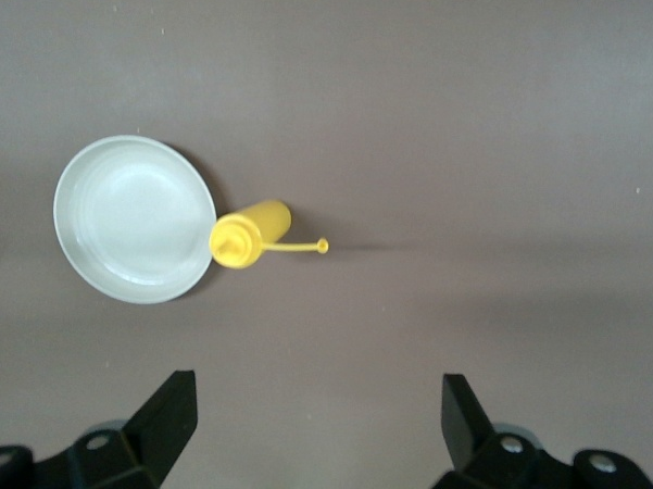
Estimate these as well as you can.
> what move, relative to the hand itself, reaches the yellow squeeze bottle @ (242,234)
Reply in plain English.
About 81 mm to the left, 32 mm up and 210 mm forward.
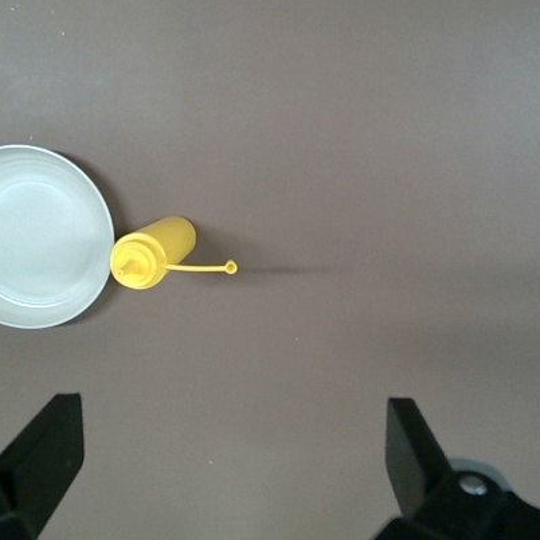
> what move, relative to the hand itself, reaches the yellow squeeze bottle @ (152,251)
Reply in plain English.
About 86 mm to the left, 3 mm up and 267 mm forward.
